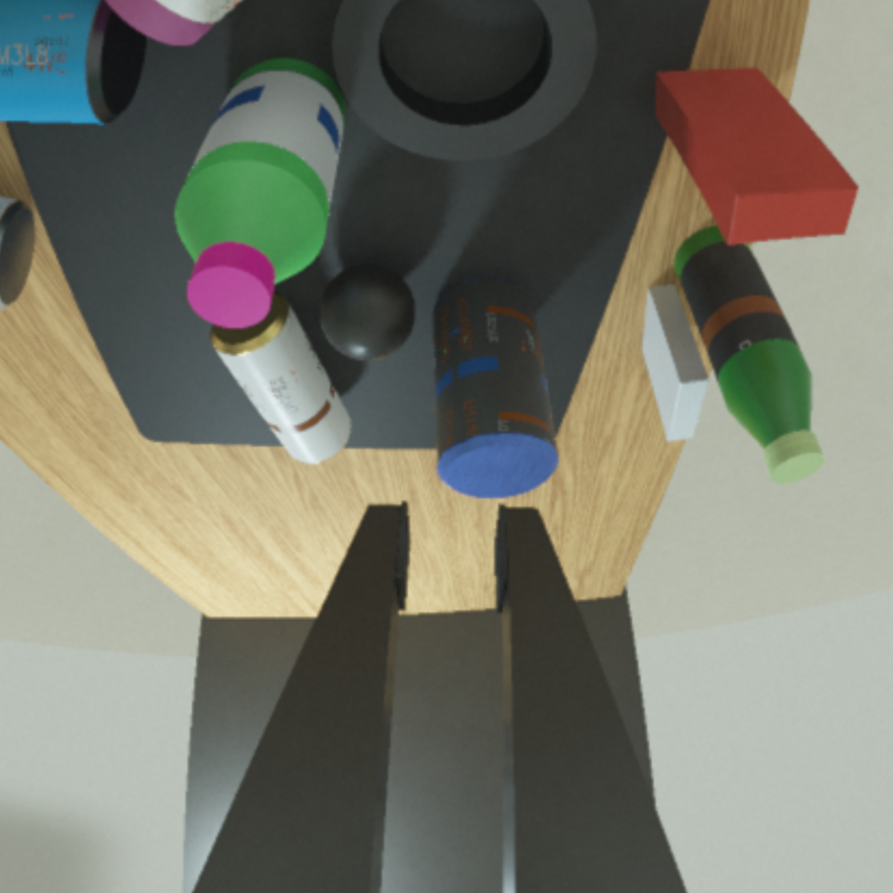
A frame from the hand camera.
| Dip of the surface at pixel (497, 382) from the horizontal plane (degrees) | 90 degrees |
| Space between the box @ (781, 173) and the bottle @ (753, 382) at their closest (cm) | 8 centimetres |
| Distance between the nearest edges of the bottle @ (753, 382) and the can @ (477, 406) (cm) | 10 centimetres |
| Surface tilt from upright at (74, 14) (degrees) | 38 degrees |
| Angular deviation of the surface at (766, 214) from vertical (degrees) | 90 degrees |
